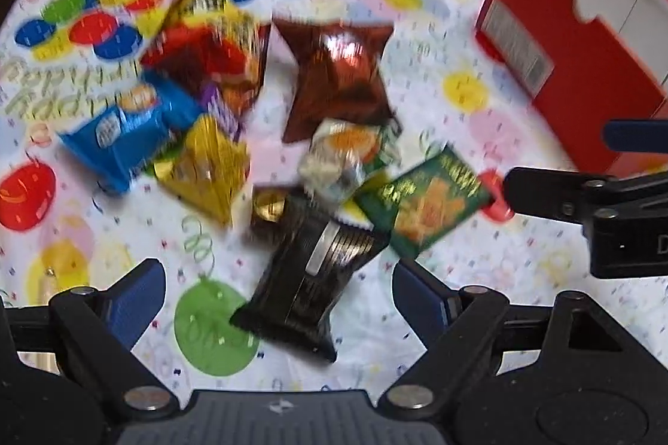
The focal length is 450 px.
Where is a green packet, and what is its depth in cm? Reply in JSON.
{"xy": [428, 203], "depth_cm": 26.2}
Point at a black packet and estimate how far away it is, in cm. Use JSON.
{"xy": [314, 269], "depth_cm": 20.4}
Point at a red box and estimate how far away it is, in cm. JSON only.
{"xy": [583, 60], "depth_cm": 28.2}
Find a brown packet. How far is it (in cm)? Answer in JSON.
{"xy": [338, 78], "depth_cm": 27.9}
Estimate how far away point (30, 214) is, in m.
0.24
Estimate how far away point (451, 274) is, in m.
0.24
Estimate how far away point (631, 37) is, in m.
0.45
